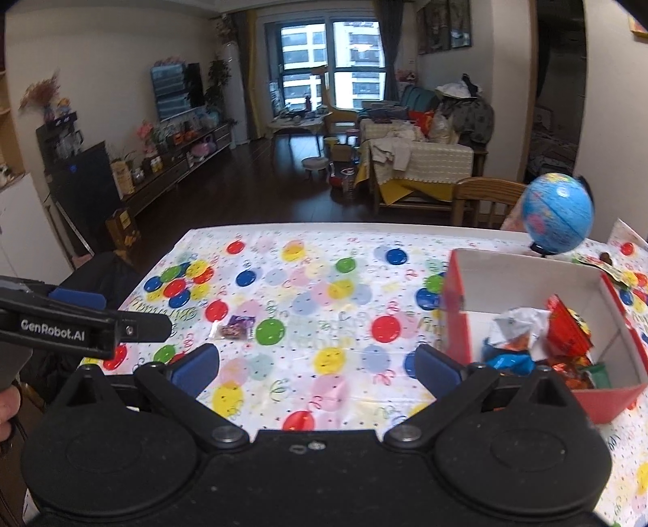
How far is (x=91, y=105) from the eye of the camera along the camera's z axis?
5.944 feet

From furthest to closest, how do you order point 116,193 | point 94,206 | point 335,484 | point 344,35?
point 344,35 → point 116,193 → point 94,206 → point 335,484

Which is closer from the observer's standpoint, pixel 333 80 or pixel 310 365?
pixel 310 365

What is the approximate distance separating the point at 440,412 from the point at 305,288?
438mm

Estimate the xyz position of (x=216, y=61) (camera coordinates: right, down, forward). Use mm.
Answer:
(-1506, -3178, 3443)

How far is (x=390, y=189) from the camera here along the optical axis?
2.017 metres

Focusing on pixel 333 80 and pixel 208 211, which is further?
pixel 333 80

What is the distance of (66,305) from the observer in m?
0.113

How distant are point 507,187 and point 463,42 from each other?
202.2 cm

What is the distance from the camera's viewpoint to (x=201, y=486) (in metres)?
0.040

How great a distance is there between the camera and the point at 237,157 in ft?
12.521

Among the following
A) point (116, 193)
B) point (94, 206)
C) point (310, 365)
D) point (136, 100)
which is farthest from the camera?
point (136, 100)

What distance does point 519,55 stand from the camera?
1.266 meters

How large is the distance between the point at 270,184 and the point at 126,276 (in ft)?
7.985

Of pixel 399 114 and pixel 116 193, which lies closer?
pixel 116 193

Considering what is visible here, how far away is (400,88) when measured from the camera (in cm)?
388.4

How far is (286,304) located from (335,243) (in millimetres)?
190

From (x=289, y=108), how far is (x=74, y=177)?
336.3cm

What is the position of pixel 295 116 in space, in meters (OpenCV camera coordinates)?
(-0.285, -1.949, 3.323)

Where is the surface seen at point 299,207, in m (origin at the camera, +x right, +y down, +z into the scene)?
(-0.151, -0.564, 2.434)

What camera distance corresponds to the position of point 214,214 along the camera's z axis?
2431 mm

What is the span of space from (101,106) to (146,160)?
2.620 ft

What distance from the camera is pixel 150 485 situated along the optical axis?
37 millimetres
